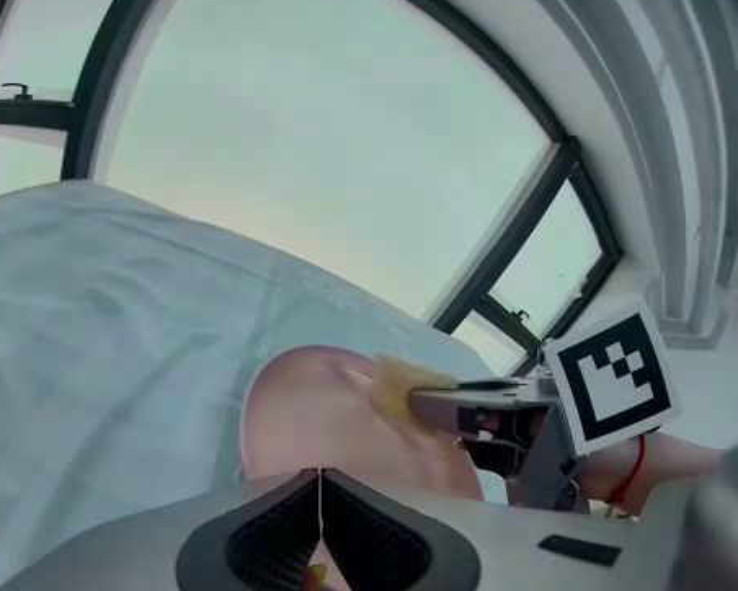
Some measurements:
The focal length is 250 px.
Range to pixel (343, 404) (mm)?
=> 236 millimetres.
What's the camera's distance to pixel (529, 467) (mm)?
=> 119 millimetres.
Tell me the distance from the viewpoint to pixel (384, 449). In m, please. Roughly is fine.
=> 0.22 metres.
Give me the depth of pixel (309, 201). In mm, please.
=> 824 millimetres.
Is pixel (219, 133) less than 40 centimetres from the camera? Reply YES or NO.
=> NO.
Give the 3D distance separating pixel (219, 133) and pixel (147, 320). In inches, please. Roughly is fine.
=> 29 inches.
